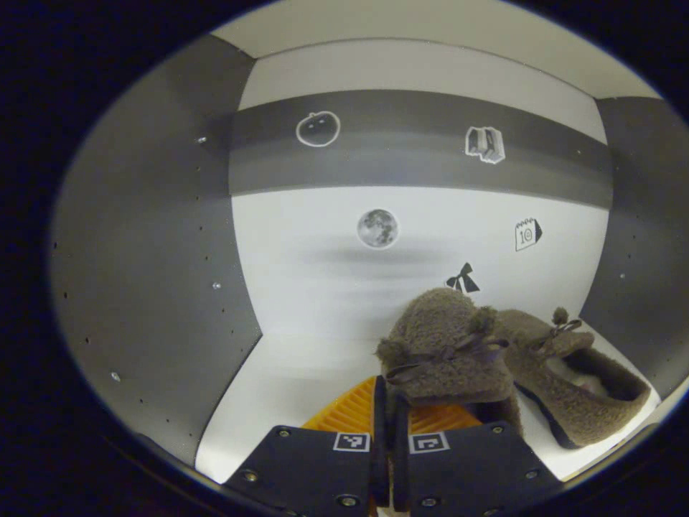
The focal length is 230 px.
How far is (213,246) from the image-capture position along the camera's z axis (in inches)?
8.18

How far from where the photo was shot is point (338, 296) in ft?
0.898

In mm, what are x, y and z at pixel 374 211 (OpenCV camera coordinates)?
(31, -58, 242)

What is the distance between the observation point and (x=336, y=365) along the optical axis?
22.6 cm

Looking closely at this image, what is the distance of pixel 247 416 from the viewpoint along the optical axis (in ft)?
0.507

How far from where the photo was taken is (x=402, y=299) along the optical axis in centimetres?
26.3

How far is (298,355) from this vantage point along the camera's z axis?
0.245 meters

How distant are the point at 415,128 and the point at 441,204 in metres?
0.103

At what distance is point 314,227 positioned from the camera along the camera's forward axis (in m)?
0.254

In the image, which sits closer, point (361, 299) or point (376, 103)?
point (376, 103)

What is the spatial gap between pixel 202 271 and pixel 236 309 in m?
0.074

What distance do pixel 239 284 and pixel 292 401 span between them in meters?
0.158

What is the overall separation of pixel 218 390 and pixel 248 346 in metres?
0.087

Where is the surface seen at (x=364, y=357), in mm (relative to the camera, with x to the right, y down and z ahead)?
(18, 125, 235)

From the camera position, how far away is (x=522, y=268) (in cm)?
23.4

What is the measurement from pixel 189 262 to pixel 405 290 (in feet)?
0.766

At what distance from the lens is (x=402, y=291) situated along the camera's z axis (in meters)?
0.262

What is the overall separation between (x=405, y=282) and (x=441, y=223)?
89 mm

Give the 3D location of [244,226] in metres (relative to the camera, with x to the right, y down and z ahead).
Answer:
(-0.121, -0.043, 0.254)
